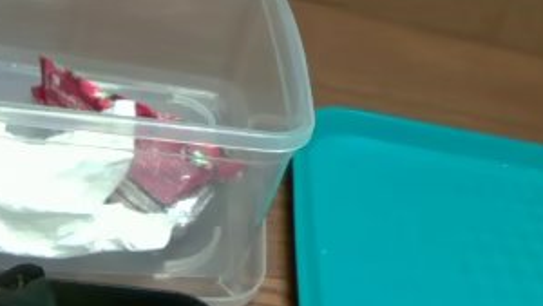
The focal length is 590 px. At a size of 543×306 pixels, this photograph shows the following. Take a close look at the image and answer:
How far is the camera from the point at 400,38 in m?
0.589

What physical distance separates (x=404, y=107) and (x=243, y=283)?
0.242 meters

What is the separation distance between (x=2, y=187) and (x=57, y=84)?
87mm

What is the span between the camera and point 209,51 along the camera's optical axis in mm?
399

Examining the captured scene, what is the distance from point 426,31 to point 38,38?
15.57 inches

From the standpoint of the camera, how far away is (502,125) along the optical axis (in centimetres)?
50.0

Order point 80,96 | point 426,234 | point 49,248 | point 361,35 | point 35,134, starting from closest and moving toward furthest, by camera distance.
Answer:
point 35,134 < point 49,248 < point 80,96 < point 426,234 < point 361,35

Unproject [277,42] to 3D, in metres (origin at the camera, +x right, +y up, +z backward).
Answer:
(0.004, 0.058, -0.307)

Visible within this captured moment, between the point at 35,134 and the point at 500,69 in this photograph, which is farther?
the point at 500,69

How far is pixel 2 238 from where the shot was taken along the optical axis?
268 mm

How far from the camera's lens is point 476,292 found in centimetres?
33.3

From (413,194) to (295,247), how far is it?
0.112 metres

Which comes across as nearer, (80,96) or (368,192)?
(80,96)

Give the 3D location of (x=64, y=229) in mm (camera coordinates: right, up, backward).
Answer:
(-89, -32, -272)

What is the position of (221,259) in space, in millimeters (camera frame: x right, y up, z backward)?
(-24, -52, -306)

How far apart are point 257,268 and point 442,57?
360mm

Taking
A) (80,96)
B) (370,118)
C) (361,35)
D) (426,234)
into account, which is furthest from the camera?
(361,35)

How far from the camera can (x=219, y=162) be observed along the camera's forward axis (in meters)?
0.248

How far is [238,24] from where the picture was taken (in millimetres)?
381

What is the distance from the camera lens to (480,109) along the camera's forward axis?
0.512m

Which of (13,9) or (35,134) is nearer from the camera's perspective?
(35,134)

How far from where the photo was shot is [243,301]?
0.965 ft

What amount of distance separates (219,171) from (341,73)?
26.7cm
